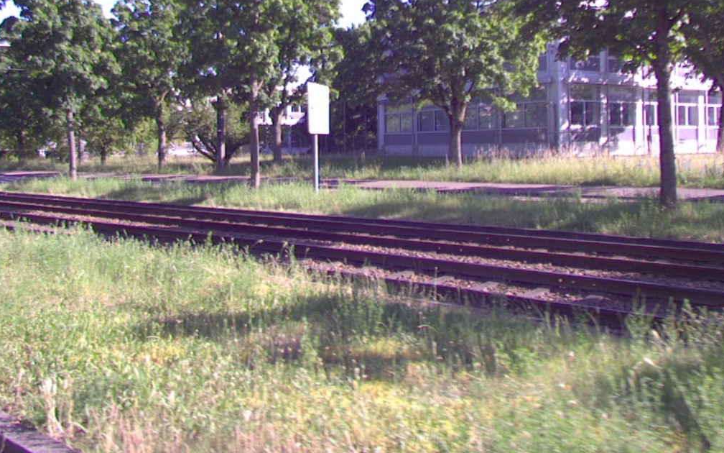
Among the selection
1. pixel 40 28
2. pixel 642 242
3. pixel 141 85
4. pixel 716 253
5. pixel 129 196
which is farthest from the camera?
pixel 141 85

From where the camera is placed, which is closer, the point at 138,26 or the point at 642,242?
the point at 642,242

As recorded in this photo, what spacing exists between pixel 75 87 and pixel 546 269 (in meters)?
22.9

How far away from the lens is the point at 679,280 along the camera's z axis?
29.4 feet

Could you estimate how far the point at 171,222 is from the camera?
16779 millimetres

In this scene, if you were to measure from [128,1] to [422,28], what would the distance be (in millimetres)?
23993

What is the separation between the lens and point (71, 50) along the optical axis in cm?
2789

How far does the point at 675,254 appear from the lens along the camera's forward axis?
1087cm

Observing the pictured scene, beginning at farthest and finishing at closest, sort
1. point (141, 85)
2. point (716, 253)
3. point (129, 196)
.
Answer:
point (141, 85) > point (129, 196) > point (716, 253)

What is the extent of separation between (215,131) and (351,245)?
1313 inches

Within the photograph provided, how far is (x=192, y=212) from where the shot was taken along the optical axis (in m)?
20.0

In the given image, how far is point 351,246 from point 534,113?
32.1m

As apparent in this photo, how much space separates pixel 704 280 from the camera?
8.98 metres

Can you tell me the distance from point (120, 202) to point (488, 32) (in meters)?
17.6

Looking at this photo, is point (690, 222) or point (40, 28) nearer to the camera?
point (690, 222)

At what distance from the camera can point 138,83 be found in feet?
151

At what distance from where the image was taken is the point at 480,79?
2932 centimetres

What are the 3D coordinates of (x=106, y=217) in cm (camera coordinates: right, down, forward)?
(-666, -23, 1872)

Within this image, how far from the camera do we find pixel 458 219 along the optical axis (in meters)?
15.1

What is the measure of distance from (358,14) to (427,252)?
24.5 metres

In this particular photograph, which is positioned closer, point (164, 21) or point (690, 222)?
point (690, 222)

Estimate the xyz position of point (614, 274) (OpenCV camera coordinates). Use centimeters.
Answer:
(324, 58, 935)

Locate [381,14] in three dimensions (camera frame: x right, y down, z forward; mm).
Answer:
(906, -9264, 31471)
